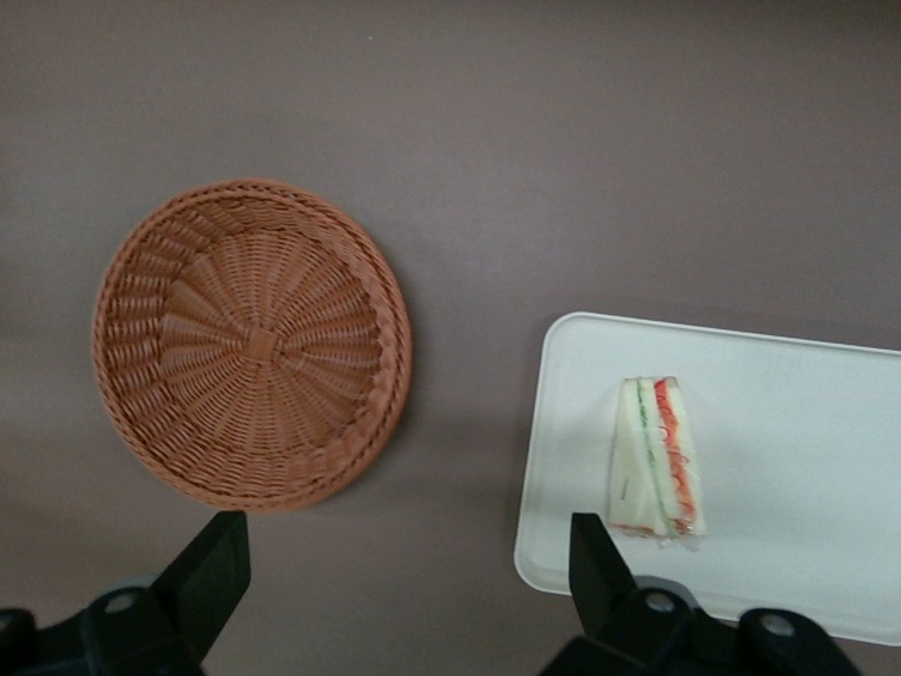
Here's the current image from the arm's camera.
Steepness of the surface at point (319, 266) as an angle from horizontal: 7°
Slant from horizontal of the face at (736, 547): 0°
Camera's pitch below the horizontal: 84°
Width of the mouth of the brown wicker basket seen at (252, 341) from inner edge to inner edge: 11 inches
